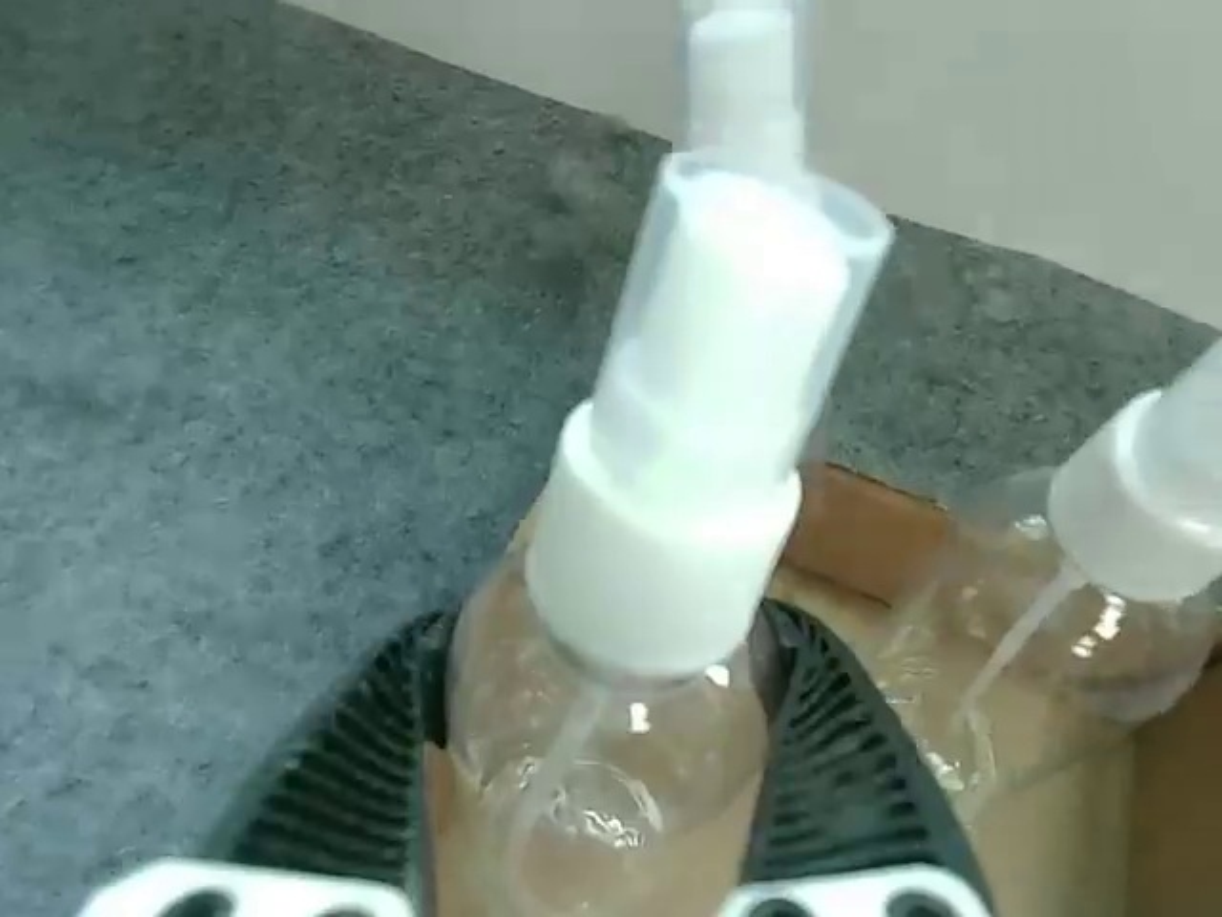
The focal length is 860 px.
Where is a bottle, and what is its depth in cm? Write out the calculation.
Pixel: (1058, 621)
Endpoints: (1024, 473), (1169, 706)
Span in the image = √((1169 - 1024)² + (706 - 473)²) = 274 px
Actual span ≈ 3.9 cm
Distance from the camera = focal length × actual span / span in the image = 860 × 3.9 / 274 = 12.2 cm
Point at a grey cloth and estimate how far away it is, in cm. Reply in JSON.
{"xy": [312, 258], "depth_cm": 28.7}
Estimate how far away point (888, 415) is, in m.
0.259
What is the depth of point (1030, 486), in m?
0.132
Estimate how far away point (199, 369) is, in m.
0.258
